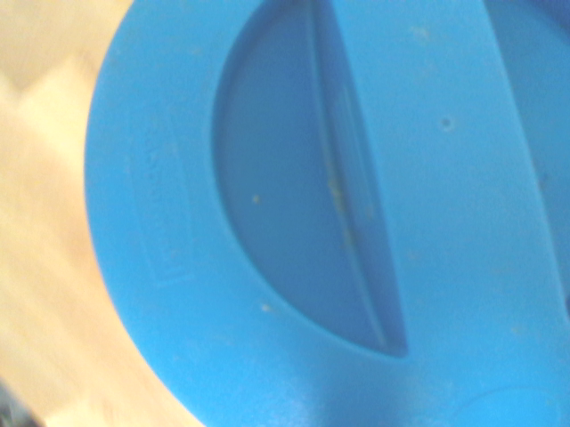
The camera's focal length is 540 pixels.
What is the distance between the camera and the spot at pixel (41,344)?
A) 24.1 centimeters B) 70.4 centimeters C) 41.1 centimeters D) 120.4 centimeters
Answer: C) 41.1 centimeters
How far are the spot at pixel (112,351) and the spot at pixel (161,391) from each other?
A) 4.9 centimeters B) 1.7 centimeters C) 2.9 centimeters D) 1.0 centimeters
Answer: A) 4.9 centimeters
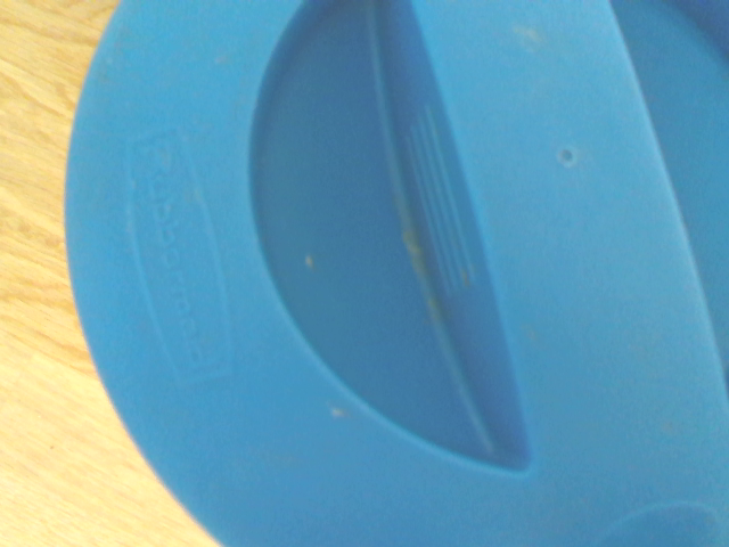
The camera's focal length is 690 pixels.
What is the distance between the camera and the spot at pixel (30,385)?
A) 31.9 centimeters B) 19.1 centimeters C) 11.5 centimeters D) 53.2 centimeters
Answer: A) 31.9 centimeters
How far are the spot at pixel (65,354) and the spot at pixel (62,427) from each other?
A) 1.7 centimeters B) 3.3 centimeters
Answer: B) 3.3 centimeters
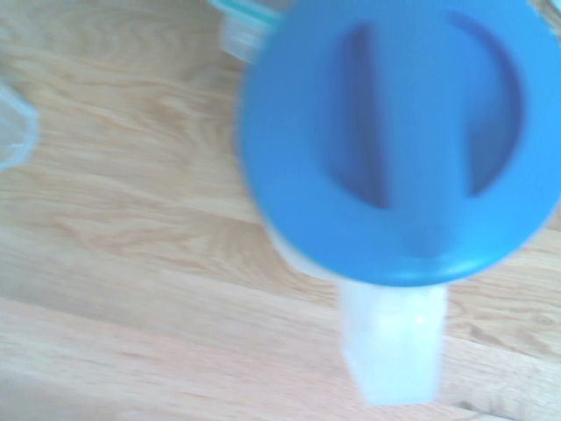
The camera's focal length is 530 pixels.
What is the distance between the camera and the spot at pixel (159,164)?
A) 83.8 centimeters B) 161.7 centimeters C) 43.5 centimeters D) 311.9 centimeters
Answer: C) 43.5 centimeters
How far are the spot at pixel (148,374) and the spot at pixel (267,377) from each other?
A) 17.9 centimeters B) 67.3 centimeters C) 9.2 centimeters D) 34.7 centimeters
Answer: C) 9.2 centimeters
